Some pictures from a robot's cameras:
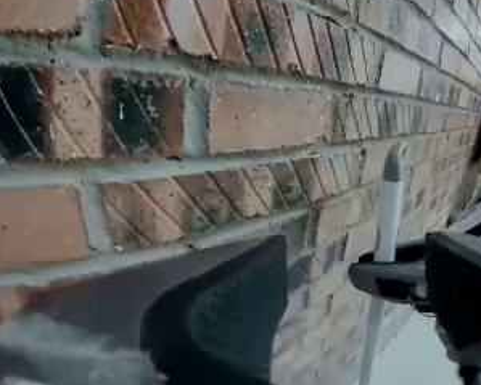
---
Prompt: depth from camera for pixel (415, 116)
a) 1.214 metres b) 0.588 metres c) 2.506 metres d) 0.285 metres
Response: d

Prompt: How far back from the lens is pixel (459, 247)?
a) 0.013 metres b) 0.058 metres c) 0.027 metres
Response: b

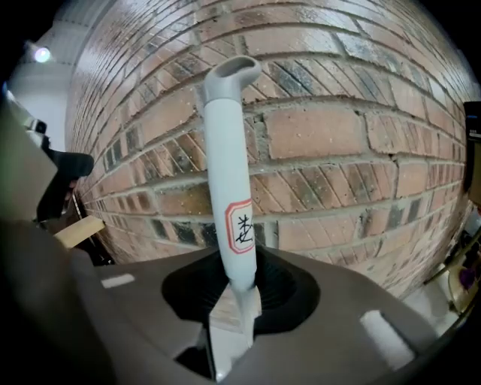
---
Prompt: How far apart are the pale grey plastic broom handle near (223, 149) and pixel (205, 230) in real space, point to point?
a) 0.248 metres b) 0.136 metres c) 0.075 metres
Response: b

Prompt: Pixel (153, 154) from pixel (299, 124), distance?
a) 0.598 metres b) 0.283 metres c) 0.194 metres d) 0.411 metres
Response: c

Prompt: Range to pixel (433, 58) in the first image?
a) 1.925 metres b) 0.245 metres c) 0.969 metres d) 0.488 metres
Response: b

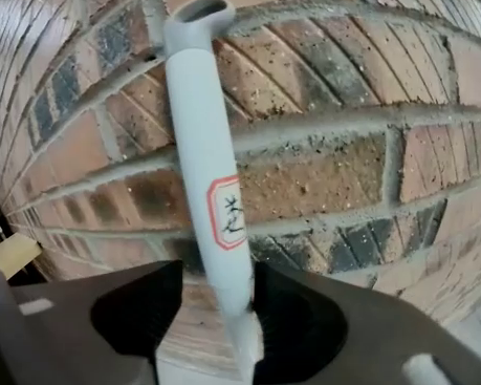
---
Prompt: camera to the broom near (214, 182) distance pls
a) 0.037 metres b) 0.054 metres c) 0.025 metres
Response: b

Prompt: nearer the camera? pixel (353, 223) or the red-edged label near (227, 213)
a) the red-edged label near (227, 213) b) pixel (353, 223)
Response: a

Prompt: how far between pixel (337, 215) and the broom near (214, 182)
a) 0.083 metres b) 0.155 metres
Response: a

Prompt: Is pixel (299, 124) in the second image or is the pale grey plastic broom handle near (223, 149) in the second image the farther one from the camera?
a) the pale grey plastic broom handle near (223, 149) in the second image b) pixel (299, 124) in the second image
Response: b

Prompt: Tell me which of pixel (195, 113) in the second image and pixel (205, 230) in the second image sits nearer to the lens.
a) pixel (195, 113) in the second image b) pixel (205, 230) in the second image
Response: a

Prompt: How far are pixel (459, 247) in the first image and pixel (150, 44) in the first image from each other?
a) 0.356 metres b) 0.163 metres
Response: b

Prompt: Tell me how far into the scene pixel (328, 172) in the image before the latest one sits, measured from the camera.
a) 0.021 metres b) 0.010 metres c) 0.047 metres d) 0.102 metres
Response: d

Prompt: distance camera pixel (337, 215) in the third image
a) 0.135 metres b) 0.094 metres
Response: b

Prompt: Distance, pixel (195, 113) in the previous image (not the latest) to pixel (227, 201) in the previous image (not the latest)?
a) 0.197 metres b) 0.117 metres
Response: b

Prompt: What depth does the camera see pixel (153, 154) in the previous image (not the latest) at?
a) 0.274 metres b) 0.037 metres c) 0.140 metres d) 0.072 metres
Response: c

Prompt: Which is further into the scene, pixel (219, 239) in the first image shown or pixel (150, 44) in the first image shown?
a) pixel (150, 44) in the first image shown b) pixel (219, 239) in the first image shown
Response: b

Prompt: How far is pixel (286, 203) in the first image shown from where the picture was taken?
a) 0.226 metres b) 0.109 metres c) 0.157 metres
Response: a

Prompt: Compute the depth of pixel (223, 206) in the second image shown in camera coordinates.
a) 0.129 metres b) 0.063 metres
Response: b

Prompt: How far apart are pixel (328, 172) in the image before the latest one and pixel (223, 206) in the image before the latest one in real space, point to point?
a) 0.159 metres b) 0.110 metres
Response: b

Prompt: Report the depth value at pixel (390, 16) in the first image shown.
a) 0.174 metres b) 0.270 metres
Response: a

